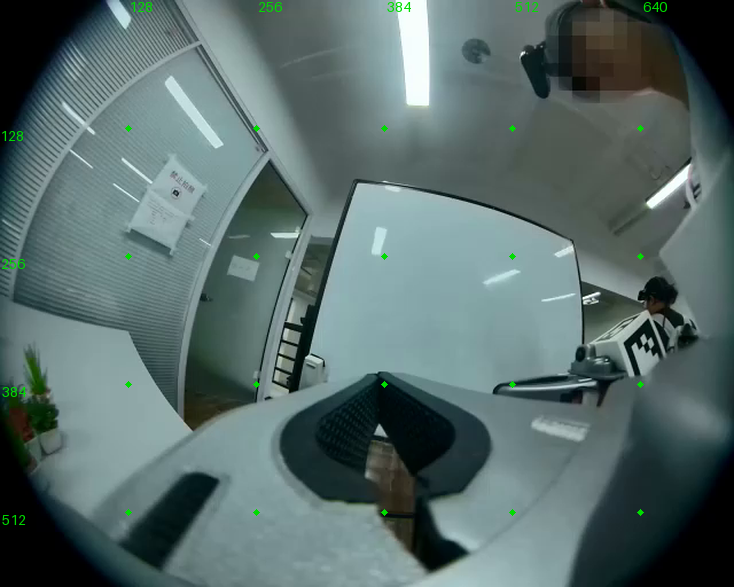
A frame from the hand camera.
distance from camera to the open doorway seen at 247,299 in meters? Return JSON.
{"result_m": 1.42}
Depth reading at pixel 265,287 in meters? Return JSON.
{"result_m": 1.61}
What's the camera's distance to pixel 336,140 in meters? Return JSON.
{"result_m": 1.67}
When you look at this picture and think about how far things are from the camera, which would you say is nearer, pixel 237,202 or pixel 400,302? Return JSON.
{"result": "pixel 400,302"}
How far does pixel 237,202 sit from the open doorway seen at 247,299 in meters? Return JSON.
{"result_m": 0.86}
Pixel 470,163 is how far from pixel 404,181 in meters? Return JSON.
{"result_m": 0.87}
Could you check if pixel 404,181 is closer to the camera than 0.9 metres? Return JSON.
{"result": false}
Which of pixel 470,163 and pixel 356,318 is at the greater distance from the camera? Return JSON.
{"result": "pixel 470,163"}
